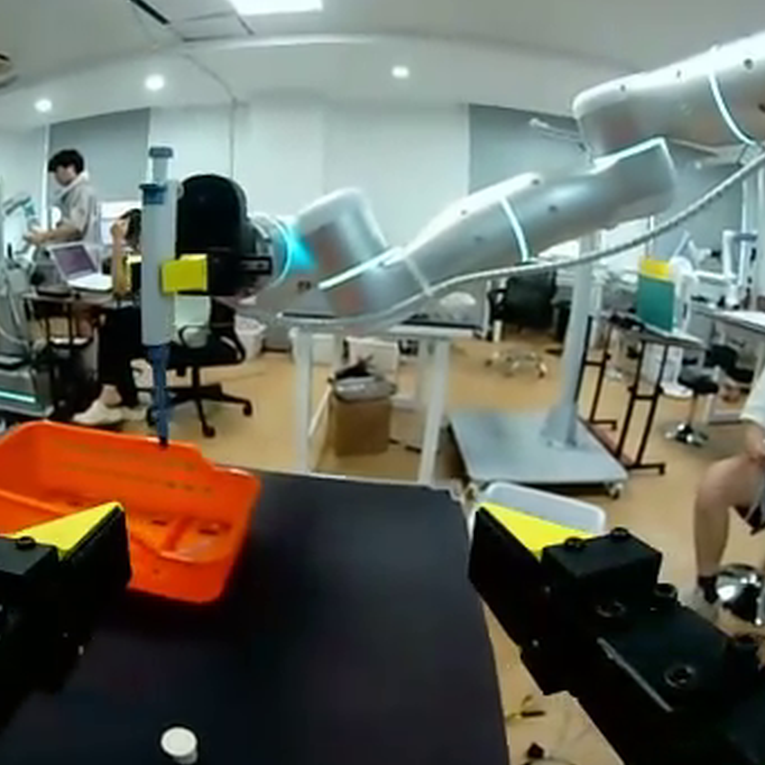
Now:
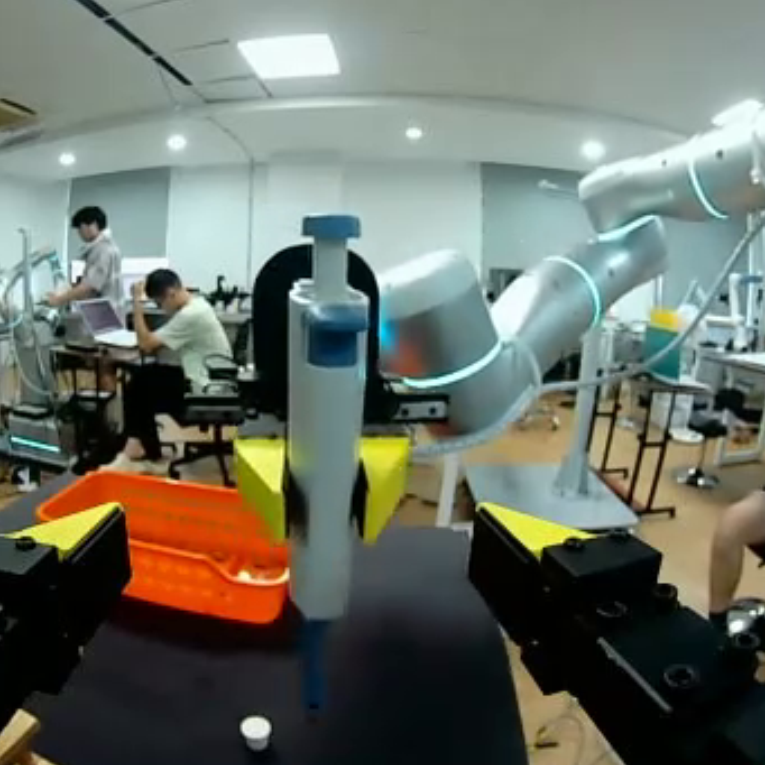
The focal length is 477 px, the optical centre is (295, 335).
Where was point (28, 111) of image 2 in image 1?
[1, 57]
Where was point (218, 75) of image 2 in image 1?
[196, 12]
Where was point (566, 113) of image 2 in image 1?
[559, 55]
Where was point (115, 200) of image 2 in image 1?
[93, 144]
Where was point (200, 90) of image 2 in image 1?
[178, 29]
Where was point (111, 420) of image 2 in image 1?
[87, 367]
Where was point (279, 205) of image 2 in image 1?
[260, 145]
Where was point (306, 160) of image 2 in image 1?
[288, 99]
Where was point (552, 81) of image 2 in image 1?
[545, 23]
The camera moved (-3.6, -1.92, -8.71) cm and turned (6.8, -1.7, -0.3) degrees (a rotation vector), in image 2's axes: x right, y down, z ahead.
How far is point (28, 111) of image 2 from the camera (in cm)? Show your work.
Match in image 1: (1, 57)
Lens distortion: too large to triangulate
Depth ≈ 331.6 cm
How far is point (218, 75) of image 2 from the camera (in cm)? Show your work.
Match in image 1: (196, 12)
Lens distortion: too large to triangulate
Depth ≈ 310.6 cm
